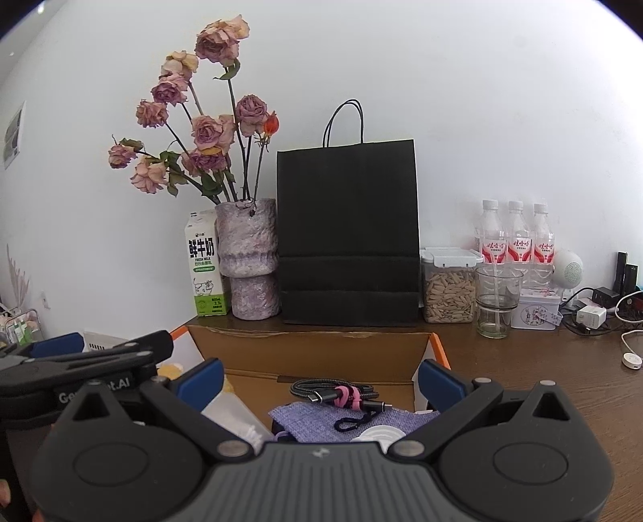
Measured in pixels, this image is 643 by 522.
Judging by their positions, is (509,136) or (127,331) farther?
(127,331)

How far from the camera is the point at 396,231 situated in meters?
0.488

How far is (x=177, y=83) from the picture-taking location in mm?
360

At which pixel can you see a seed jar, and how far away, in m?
(448, 290), 0.501 m

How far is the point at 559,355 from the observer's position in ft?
1.147

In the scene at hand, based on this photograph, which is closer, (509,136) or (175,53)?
(175,53)

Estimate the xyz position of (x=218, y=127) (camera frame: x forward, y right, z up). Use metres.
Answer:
(0.415, -0.170, 0.265)

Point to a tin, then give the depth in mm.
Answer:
(537,309), 439 mm

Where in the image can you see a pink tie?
(337, 395)

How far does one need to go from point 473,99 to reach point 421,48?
162mm

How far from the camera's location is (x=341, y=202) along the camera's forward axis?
508mm

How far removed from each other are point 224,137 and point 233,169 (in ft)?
0.367

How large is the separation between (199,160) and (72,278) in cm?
95.2

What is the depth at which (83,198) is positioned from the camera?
0.783 m

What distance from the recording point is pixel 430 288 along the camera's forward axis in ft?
1.667

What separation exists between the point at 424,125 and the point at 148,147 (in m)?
0.721

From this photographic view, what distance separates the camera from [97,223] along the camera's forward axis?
2.595 ft

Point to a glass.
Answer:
(496,304)

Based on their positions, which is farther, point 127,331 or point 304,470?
point 127,331

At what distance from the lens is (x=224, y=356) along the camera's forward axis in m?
0.394

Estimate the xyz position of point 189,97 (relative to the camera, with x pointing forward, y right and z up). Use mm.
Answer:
(602, -346, 501)

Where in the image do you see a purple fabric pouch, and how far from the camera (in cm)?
(321, 422), 24.1 cm
